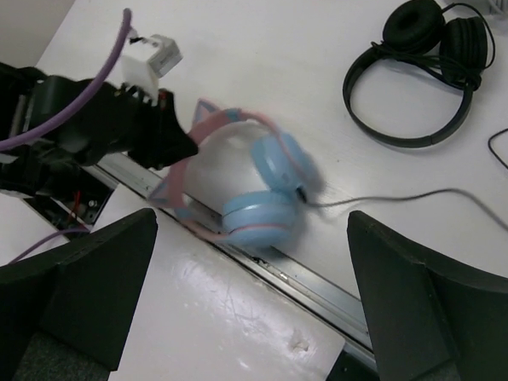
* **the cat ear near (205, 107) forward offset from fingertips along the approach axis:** 12 inches
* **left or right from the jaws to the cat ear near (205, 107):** Left
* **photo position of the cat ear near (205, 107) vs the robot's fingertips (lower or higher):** Higher
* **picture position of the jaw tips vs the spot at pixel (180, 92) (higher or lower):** Lower
